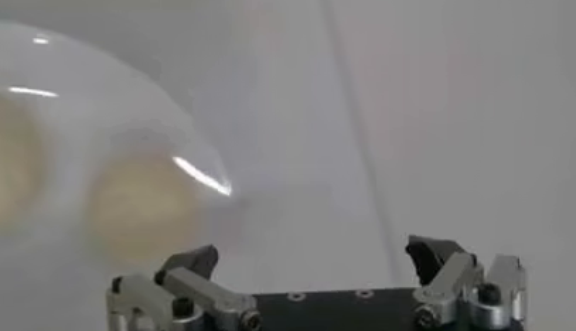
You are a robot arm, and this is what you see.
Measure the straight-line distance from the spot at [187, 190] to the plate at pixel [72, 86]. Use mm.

Around 110 millimetres.

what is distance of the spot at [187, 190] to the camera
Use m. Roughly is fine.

Depth: 0.36 metres.

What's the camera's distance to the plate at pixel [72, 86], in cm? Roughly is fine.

That's 32 centimetres.

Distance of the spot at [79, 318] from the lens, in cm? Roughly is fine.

Its depth is about 29 centimetres.

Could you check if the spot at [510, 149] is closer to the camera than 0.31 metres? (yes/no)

No

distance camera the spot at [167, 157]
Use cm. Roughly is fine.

Somewhere near 36 centimetres.

